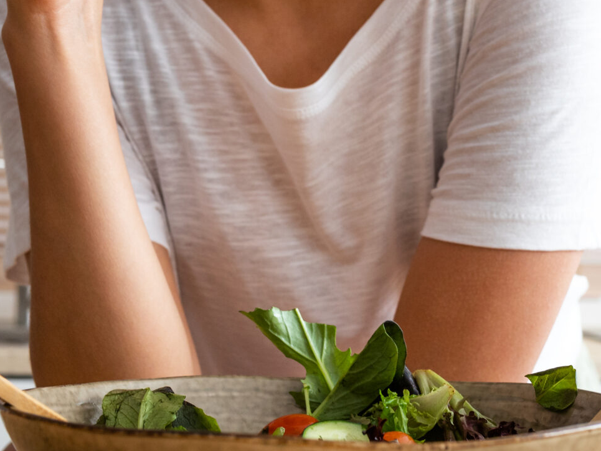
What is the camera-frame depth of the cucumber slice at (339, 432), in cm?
56.2
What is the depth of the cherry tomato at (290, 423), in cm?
60.5
